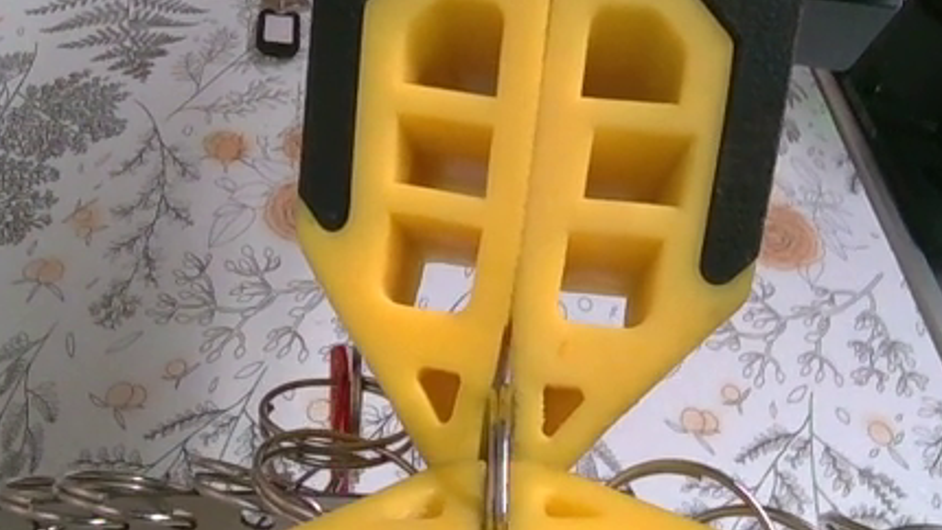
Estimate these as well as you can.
> How far across, left or right, is the small dark-headed key at pixel 279,20 from the jaws (metres)?
0.109 m left
> Suppose you drive the end effector forward by 0.8 m. Would you still come up short of the small dark-headed key at pixel 279,20? True or false?
false
